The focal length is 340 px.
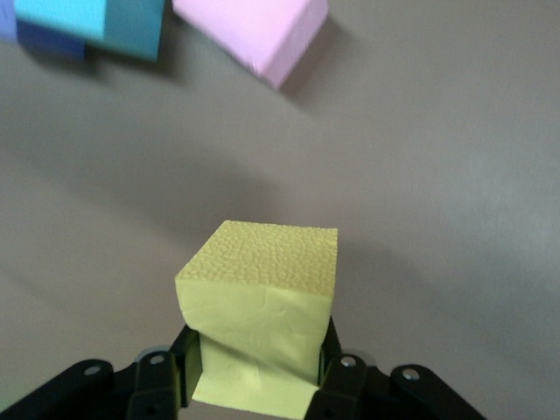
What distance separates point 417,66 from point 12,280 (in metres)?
0.397

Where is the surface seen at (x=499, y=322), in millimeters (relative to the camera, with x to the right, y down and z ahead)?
(168, 85, 262)

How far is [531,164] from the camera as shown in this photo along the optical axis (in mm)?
233

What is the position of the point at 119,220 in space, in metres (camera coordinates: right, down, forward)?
(-0.140, 0.005, 0.289)

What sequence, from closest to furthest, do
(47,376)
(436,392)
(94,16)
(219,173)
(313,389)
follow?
(436,392), (313,389), (94,16), (219,173), (47,376)

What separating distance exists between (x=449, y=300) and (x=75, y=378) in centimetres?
25.2

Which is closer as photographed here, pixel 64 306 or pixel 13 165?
pixel 13 165

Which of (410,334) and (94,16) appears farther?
(410,334)

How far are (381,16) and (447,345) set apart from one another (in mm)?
253

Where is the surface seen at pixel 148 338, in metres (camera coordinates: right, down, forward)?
(-0.125, 0.116, 0.313)

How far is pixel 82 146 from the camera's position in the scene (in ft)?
0.915

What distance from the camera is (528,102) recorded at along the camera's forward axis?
0.737ft

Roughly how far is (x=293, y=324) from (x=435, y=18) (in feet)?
0.713

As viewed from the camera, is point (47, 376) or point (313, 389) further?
point (47, 376)

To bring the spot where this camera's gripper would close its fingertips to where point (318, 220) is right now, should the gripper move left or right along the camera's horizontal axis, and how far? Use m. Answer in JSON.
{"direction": "right", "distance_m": 0.038}

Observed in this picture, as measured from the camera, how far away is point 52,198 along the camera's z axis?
0.294 meters

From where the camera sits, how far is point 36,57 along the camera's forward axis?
26.8 centimetres

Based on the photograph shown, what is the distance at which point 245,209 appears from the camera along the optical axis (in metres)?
0.270

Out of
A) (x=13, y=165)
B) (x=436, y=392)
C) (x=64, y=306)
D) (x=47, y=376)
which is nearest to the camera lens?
(x=436, y=392)

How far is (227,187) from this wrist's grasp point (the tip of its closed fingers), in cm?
13.7

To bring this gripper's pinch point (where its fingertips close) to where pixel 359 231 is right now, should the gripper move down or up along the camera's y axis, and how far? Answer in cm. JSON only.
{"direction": "up", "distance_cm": 4.9}

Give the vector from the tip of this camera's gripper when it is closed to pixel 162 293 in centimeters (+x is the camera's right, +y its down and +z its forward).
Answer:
(-9.6, 0.9, 13.5)

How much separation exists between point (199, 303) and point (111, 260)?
20.8 cm

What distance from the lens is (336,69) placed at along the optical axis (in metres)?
0.238

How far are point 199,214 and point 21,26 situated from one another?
164 mm

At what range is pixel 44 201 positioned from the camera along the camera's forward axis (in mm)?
296

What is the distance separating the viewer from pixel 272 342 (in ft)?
0.427
